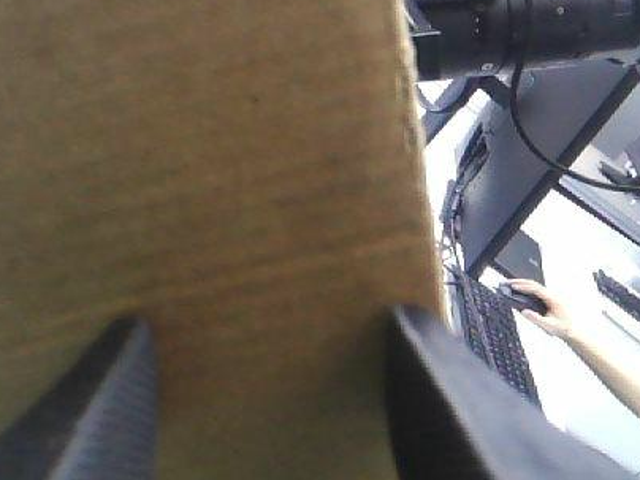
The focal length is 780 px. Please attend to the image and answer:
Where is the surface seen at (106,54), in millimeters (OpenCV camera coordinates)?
(-29, -25, 103)

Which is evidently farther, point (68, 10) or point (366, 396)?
point (366, 396)

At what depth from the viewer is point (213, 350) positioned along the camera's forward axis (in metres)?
0.120

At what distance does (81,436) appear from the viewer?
0.276 ft

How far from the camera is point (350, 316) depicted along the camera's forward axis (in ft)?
0.392

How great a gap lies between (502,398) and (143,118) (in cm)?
5.8

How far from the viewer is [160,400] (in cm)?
12.2

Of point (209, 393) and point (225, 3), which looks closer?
point (225, 3)

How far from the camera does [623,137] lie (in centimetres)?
215.2

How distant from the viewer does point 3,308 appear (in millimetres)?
115

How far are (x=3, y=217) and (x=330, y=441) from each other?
0.061 metres

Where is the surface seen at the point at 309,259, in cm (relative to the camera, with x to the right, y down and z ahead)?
(-0.2, 0.3, 11.6)

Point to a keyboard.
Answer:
(490, 336)

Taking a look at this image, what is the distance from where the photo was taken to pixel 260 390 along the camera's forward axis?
0.405 feet

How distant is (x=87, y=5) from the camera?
10.0 centimetres

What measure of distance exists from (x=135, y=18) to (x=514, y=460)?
70mm
